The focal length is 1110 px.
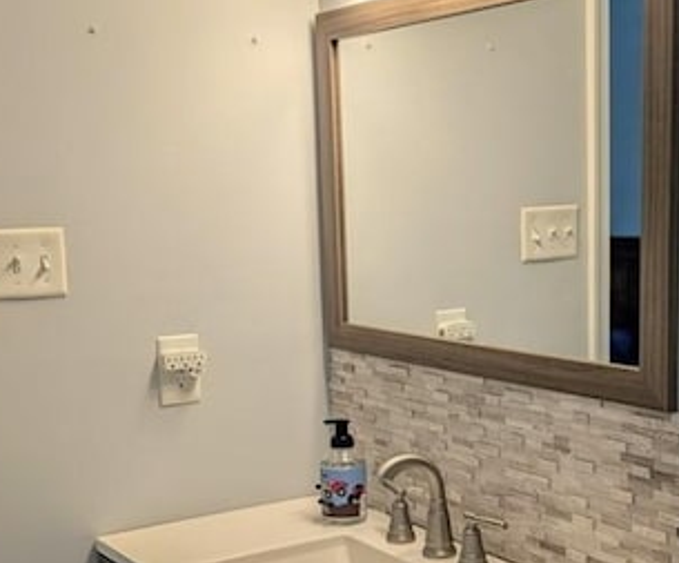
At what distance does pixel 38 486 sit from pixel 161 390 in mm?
267

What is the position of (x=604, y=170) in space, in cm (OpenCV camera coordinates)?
(36, -15, 152)

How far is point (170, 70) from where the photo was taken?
1.93 m

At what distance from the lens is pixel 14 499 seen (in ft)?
5.99

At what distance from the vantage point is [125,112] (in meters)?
1.89

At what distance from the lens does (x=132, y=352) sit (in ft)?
6.32

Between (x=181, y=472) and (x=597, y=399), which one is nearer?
(x=597, y=399)

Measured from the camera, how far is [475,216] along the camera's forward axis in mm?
1801

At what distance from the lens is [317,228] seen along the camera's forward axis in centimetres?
210

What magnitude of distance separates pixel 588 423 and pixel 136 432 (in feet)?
2.65

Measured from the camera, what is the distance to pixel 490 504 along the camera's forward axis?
5.71ft

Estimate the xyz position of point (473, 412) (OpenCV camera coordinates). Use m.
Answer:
(0.21, 0.21, 1.77)

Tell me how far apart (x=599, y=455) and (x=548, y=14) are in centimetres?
62

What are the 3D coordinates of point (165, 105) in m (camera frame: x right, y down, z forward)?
(-0.30, -0.30, 1.93)

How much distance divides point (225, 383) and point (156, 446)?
17 cm

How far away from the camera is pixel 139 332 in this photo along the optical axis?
1930mm

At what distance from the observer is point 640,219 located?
146cm

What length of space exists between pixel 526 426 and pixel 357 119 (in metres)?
0.65

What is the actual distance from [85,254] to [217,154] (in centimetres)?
30

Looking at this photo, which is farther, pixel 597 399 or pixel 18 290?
pixel 18 290
